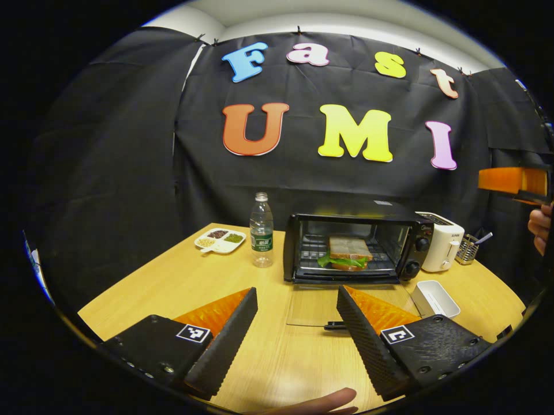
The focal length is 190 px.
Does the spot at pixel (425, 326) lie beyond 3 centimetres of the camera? yes
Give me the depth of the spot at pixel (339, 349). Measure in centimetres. 20.3 centimetres
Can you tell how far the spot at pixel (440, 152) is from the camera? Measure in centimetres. 60.0 centimetres
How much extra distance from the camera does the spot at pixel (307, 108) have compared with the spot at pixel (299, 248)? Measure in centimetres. 36.1 centimetres
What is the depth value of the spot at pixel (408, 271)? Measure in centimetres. 32.1 centimetres
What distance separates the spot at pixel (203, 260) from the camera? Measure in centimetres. 49.0 centimetres
